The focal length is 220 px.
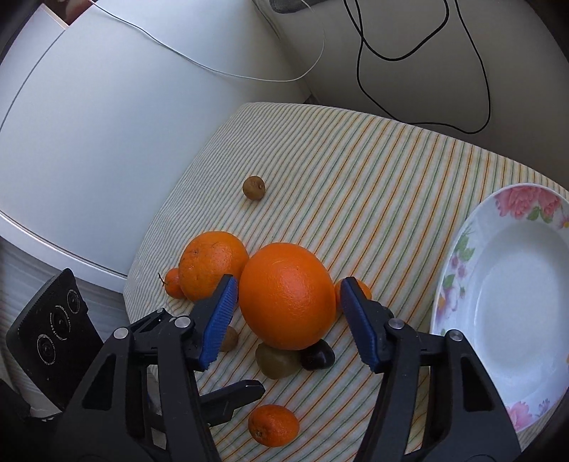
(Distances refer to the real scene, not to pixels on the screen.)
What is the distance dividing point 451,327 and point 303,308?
92mm

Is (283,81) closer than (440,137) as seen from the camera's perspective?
No

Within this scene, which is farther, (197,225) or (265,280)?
(197,225)

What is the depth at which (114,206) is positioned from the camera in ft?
0.99

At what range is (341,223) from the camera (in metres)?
0.18

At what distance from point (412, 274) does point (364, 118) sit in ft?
0.58

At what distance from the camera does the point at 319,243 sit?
0.19m

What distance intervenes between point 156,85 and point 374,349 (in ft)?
1.39

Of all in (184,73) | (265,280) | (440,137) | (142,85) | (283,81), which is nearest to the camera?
(265,280)

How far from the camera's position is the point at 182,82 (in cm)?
29.4

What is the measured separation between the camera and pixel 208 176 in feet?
1.06

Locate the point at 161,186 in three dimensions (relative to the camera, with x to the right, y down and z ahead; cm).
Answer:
(-22.8, -7.1, 35.6)

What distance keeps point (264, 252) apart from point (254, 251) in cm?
8.5

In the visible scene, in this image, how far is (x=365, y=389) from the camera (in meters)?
0.12

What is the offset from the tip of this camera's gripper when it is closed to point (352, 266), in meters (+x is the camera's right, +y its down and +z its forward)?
(0.051, -0.004, 0.034)

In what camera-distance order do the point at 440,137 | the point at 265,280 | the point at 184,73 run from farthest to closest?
the point at 184,73 > the point at 440,137 > the point at 265,280

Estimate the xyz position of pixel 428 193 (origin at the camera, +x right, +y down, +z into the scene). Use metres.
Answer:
(0.118, -0.025, 0.152)

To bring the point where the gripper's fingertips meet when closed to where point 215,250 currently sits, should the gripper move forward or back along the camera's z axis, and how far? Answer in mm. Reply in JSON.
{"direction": "forward", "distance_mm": 49}

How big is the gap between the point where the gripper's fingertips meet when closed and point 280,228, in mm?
89

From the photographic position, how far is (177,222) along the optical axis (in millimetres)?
312

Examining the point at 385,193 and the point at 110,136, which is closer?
the point at 385,193

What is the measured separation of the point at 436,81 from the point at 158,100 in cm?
47.0

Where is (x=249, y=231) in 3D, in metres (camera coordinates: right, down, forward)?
(-0.038, 0.007, 0.231)

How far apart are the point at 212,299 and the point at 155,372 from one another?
0.25 m

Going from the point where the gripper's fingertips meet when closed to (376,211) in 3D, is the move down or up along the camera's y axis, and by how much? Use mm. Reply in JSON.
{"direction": "up", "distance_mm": 47}

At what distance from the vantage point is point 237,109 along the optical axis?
383 mm

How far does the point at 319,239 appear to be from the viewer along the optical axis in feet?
0.61
